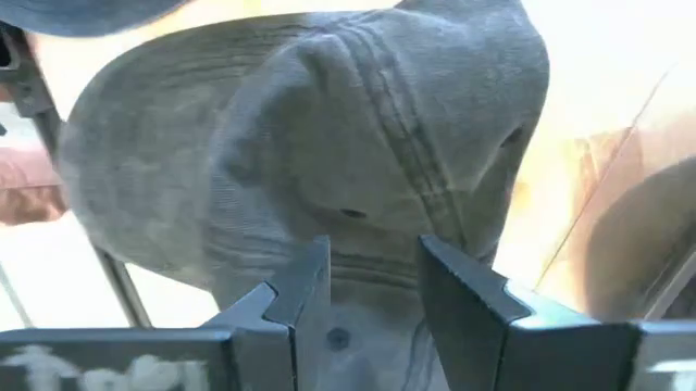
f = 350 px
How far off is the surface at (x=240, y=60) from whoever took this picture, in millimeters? 163
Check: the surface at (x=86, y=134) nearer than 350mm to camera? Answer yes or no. yes
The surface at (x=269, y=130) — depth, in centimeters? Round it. 16
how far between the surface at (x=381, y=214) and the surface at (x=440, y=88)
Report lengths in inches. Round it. 2
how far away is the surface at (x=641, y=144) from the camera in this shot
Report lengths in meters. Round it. 0.14
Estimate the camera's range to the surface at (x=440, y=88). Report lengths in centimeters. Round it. 13
